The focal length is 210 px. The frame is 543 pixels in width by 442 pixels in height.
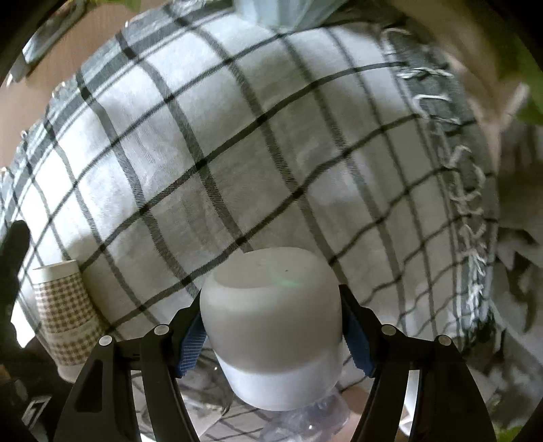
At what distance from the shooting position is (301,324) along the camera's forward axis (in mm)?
74

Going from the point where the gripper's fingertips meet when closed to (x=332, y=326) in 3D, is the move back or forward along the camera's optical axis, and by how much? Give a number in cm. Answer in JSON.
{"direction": "back", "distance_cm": 4.8}

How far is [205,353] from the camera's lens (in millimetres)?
154

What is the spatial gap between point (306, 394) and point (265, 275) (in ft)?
0.20

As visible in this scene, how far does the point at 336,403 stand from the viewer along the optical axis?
177 mm

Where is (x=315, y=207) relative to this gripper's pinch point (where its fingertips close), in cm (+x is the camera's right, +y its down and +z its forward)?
(2.7, -5.4, 1.4)

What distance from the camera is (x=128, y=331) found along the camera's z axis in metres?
0.14

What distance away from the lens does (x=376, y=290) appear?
0.17 m

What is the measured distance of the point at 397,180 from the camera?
5.88 inches

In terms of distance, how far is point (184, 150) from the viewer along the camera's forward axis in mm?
121

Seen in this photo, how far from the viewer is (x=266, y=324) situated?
0.241ft

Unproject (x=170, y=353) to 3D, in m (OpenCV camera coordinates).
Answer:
(-0.040, 0.046, 0.064)

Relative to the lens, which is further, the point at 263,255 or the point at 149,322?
the point at 149,322

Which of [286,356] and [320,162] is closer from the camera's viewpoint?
[286,356]

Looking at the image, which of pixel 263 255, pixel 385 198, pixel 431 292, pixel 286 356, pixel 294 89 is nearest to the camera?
pixel 286 356

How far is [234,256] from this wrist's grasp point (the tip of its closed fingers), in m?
0.04

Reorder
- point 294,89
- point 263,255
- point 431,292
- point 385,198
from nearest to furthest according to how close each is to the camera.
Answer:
point 263,255, point 294,89, point 385,198, point 431,292

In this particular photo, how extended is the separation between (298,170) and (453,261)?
0.22m

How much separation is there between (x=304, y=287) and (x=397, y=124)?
0.526 feet

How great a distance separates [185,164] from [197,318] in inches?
3.75

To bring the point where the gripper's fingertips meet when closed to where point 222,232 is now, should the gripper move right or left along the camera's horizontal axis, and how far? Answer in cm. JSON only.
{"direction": "left", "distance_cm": 3.6}

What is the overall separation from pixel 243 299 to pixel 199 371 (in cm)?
14.5

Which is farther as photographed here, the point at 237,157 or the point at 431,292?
the point at 431,292

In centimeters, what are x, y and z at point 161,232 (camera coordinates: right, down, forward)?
(-7.9, -0.1, 13.0)

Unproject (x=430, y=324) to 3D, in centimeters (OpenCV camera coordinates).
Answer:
(20.4, 12.0, 19.9)

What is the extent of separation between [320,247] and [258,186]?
6.2 centimetres

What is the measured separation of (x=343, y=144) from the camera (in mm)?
137
